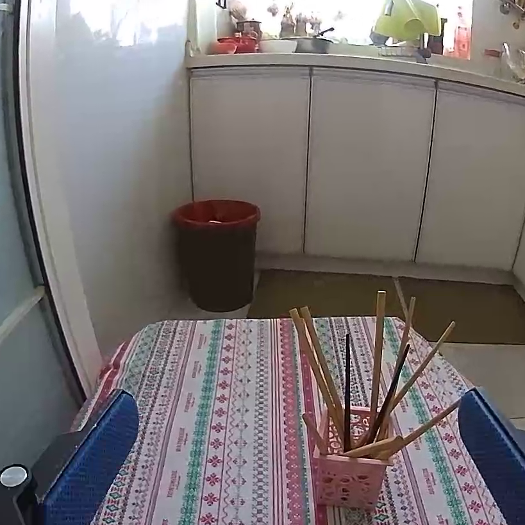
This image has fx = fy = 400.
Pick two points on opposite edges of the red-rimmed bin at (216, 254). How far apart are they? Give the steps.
Physical span ≈ 37.2 cm
Edge pixels: (207, 311), (217, 200)
Span in the image = √((217 − 207)² + (311 − 200)²) = 111 px
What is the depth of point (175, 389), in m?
0.566
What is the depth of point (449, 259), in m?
1.393
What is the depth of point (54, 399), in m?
0.480
